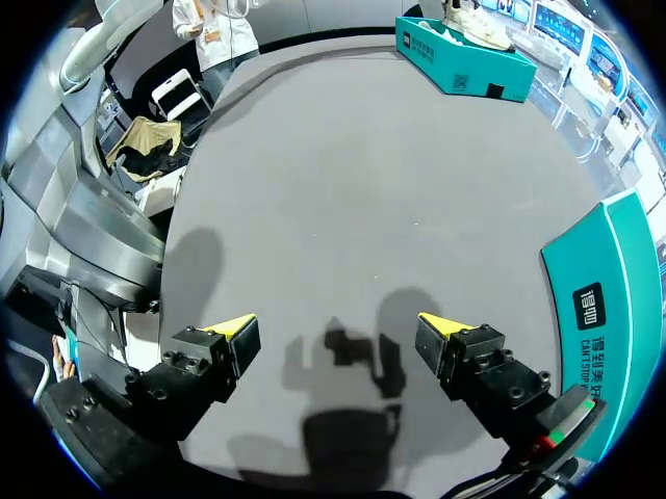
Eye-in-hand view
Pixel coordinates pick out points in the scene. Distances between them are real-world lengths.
Kindly provide the distance between the spot at x=207, y=279 and the spot at x=185, y=307.
2.4 inches
Kindly provide the distance between the spot at x=478, y=235 and the spot at x=457, y=116.
10.7 inches
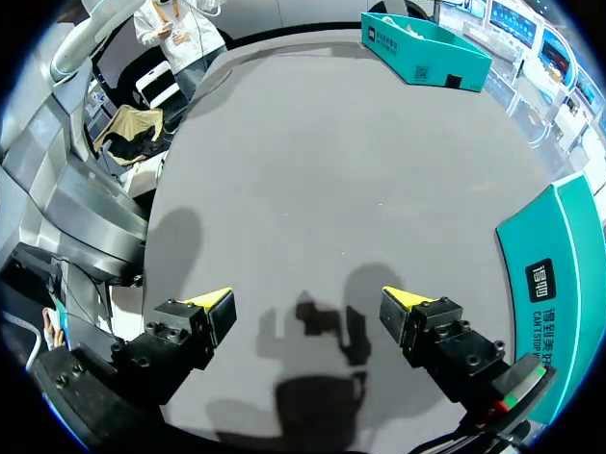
Kindly provide the distance between the spot at x=348, y=87 and the spot at x=165, y=97.
78.0 inches
Kindly provide the distance between the spot at x=464, y=124 and the spot at x=450, y=246.
12.0 inches
